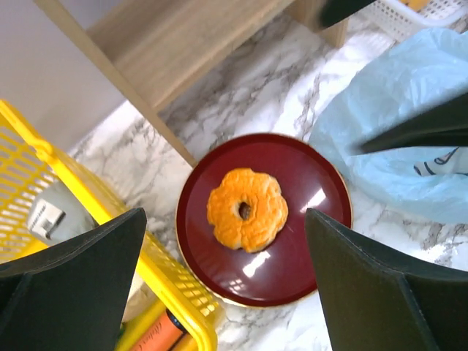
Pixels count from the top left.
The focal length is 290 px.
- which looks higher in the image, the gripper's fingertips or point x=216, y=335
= the gripper's fingertips
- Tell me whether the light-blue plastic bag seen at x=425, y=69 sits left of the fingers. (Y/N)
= N
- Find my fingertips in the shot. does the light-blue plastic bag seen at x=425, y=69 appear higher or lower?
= higher
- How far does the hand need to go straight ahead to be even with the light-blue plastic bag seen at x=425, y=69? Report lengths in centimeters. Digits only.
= 25.8
